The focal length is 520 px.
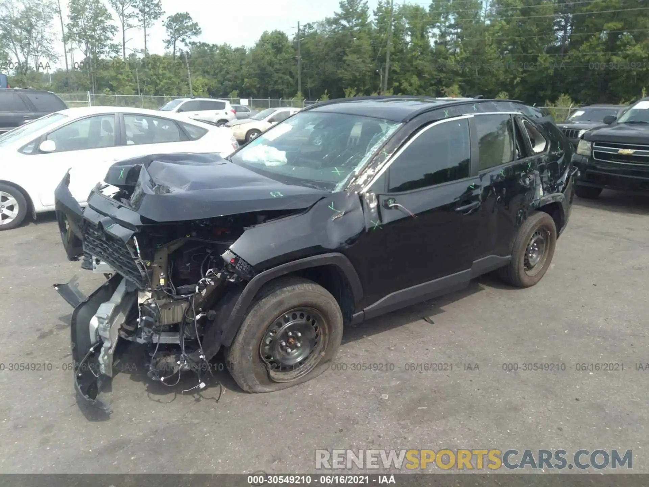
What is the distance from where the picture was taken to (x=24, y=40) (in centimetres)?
4825

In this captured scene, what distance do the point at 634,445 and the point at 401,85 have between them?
5873 centimetres

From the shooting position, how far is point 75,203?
3748 millimetres

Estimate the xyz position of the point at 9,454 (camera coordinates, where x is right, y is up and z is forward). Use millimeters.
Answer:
(-1764, -1180, 2922)

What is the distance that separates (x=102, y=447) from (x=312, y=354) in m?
1.43

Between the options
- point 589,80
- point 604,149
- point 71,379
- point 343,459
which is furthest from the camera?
point 589,80

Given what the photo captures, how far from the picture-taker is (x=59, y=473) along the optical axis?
280cm

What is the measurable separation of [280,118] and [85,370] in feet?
65.3

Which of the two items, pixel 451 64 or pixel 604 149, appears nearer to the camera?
pixel 604 149

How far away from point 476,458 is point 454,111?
2.70 meters

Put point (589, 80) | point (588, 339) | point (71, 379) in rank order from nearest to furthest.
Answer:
1. point (71, 379)
2. point (588, 339)
3. point (589, 80)

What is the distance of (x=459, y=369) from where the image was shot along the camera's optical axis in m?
3.93

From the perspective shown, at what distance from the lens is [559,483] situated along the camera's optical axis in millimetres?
2855

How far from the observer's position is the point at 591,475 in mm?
2922

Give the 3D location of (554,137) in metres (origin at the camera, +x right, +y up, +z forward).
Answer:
(2.42, 1.12, 5.50)

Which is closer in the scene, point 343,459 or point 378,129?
point 343,459

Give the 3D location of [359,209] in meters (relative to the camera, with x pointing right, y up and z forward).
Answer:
(0.24, 0.24, 3.58)

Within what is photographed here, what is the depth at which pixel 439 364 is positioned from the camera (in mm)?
3973

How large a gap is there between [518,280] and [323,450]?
316cm

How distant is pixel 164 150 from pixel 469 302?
193 inches

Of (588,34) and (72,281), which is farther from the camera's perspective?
(588,34)

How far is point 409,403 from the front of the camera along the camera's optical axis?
349 centimetres

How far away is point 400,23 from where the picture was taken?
61.2 metres
